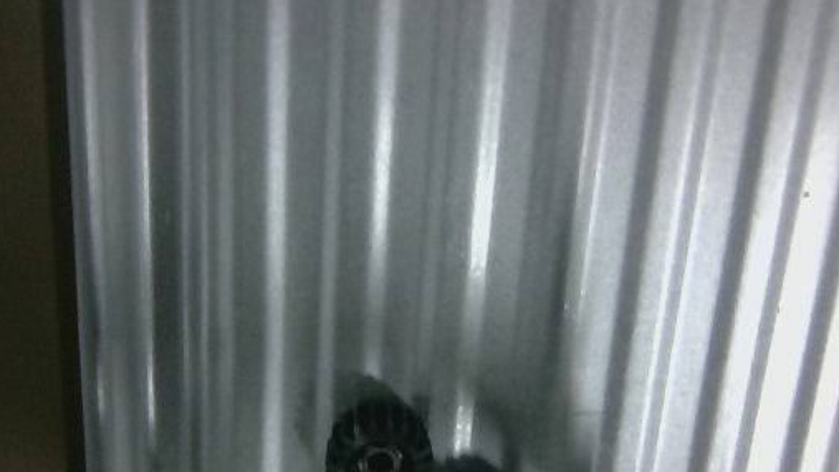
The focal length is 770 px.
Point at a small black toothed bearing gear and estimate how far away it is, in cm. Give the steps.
Pixel: (378, 461)
Edges: (326, 456), (432, 456)
Size in the image = 432 - 326 = 106 px
Actual size ≈ 2.1 cm
Depth = focal length · actual size / size in the image = 770 · 2.1 / 106 = 15.3 cm
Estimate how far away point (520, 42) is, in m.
0.142
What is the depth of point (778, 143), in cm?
14.7
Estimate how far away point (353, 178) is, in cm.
14.8
